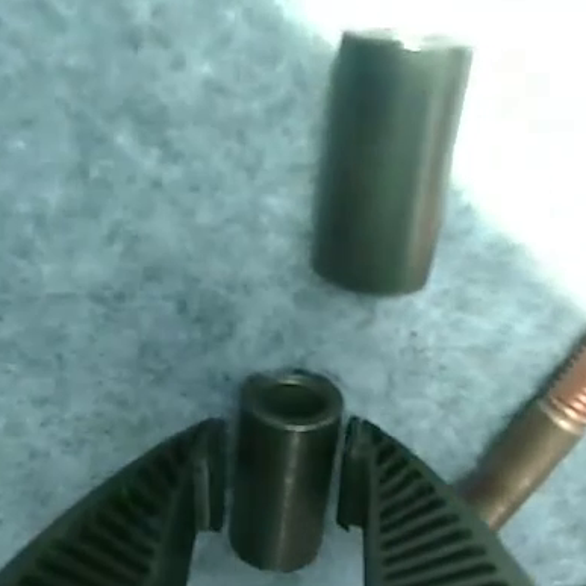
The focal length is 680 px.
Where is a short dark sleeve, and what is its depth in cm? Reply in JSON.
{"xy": [288, 485], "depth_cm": 11.3}
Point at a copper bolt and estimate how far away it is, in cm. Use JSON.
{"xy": [577, 408], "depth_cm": 11.5}
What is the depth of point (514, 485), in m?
0.12
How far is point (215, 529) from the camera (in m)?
0.12
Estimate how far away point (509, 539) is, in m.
0.14
